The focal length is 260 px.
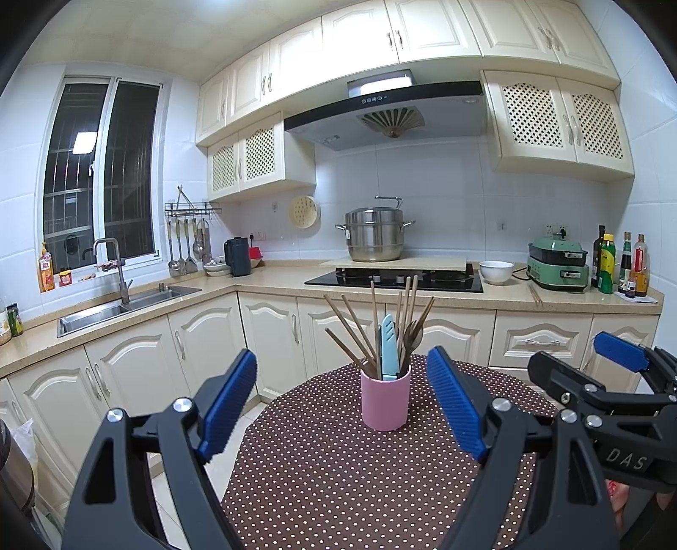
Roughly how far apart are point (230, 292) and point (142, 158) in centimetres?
116.2

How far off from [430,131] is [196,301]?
145.0cm

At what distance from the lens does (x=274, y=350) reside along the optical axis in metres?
1.268

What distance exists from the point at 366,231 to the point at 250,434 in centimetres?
93.4

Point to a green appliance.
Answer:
[559,265]

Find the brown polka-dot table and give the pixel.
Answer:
(339,474)

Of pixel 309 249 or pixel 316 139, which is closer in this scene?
pixel 316 139

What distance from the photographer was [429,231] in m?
1.335

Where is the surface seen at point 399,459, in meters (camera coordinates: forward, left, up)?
(0.312, -0.086, -0.259)

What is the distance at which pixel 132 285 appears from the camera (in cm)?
119.9

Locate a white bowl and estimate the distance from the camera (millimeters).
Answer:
(496, 271), 875 millimeters

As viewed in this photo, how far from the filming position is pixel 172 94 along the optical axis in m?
1.187

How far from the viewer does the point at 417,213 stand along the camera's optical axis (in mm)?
1346

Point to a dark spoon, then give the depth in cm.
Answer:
[413, 334], 40.5 cm

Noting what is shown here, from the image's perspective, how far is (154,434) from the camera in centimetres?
6.1

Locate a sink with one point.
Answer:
(124, 309)

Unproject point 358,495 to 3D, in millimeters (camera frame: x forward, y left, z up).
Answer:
(255, -23, -275)

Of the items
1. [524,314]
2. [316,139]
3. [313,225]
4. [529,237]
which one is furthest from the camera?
[313,225]

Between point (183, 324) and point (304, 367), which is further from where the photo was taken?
point (304, 367)

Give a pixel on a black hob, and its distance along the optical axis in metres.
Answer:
(398, 279), 0.998 metres

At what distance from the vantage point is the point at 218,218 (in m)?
1.775

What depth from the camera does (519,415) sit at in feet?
0.211

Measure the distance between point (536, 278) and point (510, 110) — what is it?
720mm
